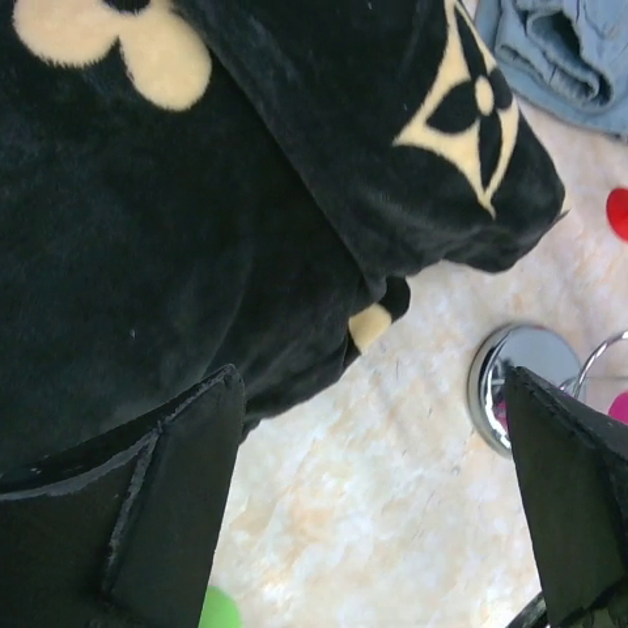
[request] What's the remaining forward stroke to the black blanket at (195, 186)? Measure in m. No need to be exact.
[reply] 0.12 m.
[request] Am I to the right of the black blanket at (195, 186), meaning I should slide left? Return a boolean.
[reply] True
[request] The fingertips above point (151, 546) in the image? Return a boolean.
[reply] True.
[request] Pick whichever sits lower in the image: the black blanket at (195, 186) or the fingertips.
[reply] The fingertips.
